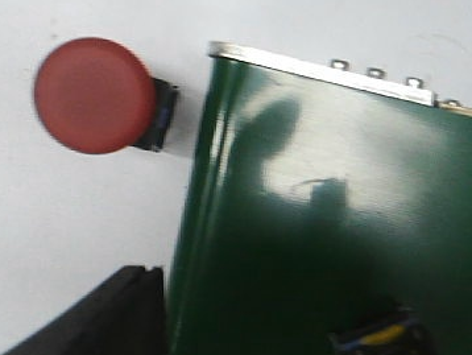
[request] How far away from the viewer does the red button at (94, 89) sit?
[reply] 214 mm
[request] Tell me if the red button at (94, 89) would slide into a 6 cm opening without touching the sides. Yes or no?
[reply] yes
